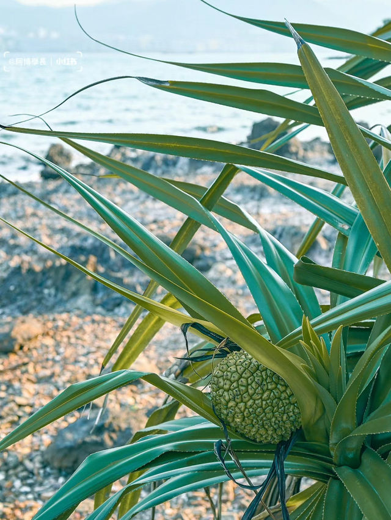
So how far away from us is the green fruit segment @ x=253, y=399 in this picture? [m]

1.23 metres

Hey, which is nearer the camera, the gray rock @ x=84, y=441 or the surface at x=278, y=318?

the surface at x=278, y=318

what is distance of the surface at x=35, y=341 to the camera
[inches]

185 inches

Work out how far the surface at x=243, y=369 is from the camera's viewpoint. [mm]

1248 millimetres

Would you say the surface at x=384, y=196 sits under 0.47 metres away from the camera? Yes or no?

no

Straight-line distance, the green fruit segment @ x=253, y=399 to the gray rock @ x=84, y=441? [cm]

244 centimetres

